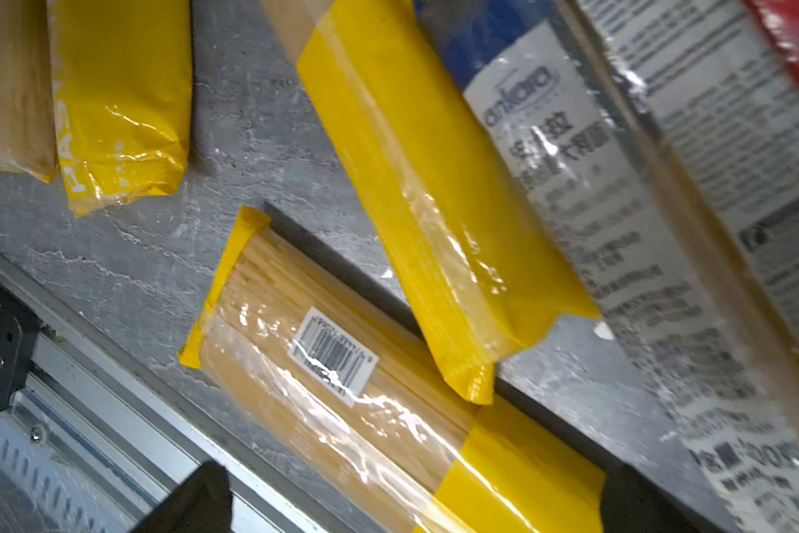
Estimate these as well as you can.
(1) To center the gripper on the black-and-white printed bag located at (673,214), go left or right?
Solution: Right.
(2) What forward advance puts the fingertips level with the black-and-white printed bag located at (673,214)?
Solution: 2.4 inches.
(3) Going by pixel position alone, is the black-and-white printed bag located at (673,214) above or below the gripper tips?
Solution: Above.
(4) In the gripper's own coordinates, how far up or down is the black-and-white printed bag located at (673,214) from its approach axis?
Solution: Up: 1.1 inches.
